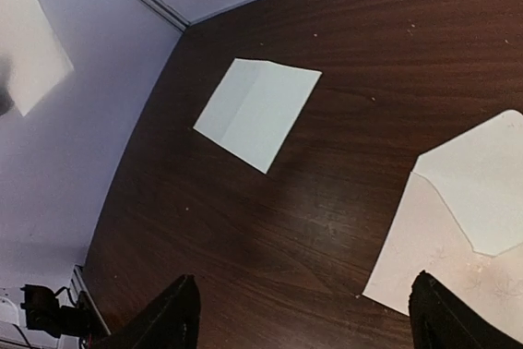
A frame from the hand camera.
**Question:** Say someone nudges the pale pinkish-cream envelope straight toward the middle of the picture. Would it slide right or left?
**Answer:** left

**Question:** To keep clear of the pale pinkish-cream envelope, should the operator jog the gripper to the left or right, as seen in the camera image?
**Answer:** left

